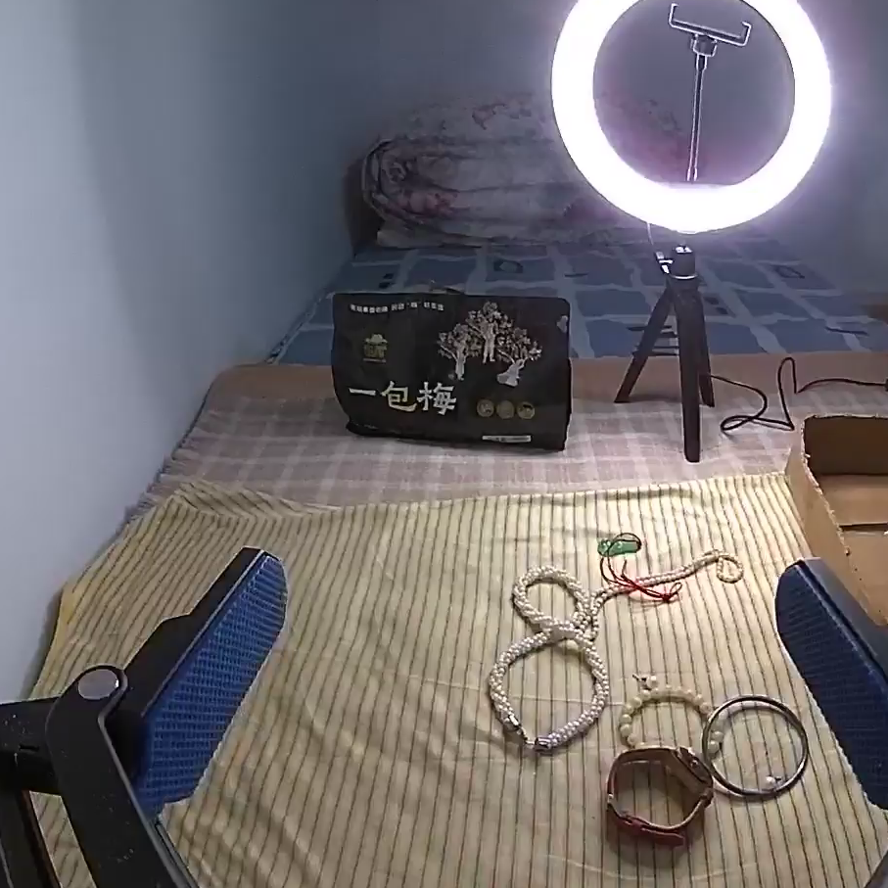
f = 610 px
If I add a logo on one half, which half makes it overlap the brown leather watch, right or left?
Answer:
Right
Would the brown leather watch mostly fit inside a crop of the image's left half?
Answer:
No
